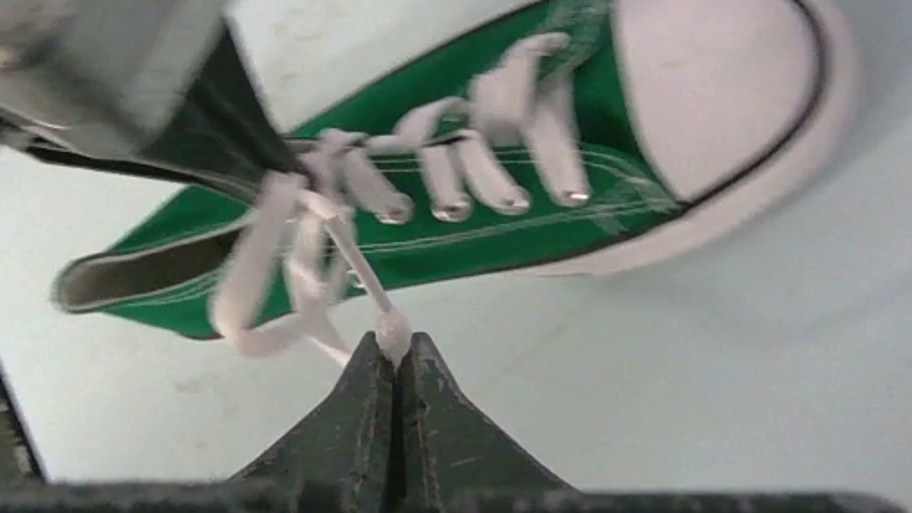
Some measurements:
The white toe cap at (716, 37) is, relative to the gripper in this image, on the right.
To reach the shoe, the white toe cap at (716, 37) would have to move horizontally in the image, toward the left.
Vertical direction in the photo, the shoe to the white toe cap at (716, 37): up.
